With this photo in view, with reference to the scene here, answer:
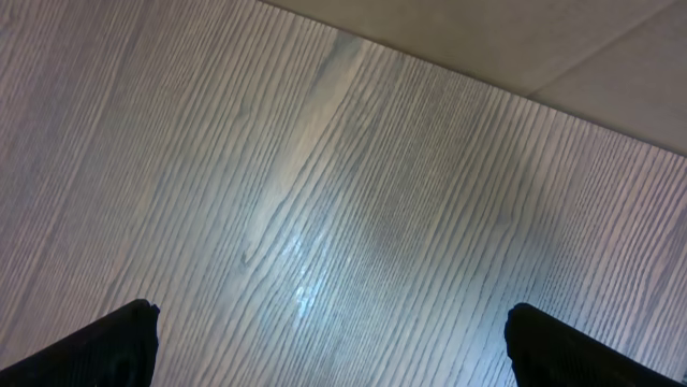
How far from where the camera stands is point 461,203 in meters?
0.34

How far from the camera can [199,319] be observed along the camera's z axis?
354 millimetres

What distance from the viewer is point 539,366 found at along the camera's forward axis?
0.08m

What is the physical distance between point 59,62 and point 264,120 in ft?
0.79

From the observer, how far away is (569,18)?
0.32 m

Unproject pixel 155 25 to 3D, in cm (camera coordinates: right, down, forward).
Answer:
(-20.0, -18.0, 37.3)

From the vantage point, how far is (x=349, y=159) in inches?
13.81

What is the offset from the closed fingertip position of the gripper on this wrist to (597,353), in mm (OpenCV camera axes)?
(49, -4, -29)

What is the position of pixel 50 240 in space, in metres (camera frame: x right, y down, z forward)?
(-0.310, 0.052, 0.370)

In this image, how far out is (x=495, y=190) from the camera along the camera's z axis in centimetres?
33.9

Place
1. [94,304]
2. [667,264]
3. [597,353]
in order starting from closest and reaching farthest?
[597,353] → [667,264] → [94,304]

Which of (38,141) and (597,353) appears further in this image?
(38,141)

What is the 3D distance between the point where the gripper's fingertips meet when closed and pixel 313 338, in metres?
0.28

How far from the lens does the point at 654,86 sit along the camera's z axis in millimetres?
320

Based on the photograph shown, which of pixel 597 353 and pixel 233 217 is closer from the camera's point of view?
pixel 597 353

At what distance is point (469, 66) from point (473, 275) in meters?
0.21

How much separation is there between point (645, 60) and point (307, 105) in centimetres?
31.6

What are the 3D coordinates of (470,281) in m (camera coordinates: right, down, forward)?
(0.126, 0.086, 0.337)

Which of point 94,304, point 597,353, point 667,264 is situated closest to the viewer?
point 597,353

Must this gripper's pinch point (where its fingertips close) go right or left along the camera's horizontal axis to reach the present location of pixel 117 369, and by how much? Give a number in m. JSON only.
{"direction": "left", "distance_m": 0.051}

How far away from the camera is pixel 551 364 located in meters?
0.08

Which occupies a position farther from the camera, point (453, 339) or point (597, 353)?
point (453, 339)

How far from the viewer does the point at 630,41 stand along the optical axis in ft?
1.02

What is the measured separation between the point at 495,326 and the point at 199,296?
296mm

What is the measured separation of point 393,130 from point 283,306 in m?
0.21

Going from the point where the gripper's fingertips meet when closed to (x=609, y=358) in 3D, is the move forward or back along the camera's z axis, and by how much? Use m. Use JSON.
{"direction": "back", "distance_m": 0.031}

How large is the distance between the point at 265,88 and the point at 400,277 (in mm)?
236
